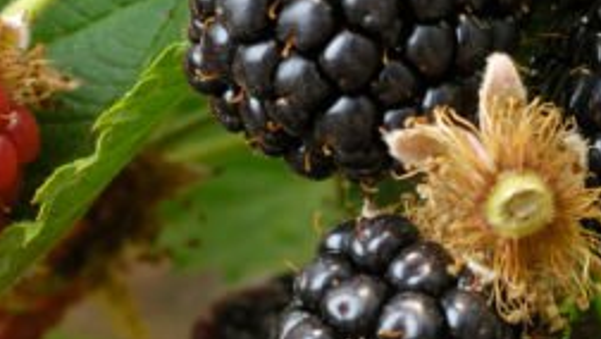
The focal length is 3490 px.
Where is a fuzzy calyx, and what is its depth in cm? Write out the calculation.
Pixel: (511, 199)
Opposite edges: (447, 108), (571, 311)
Apparent span = sqrt((571 - 447)^2 + (311 - 108)^2) = 238 px
Physical span: about 1.4 cm
Distance from the camera = focal length * physical span / apparent span = 3490 * 1.4 / 238 = 20.5 cm
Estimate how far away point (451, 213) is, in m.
0.202
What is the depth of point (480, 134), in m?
0.201
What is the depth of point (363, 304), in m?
0.204
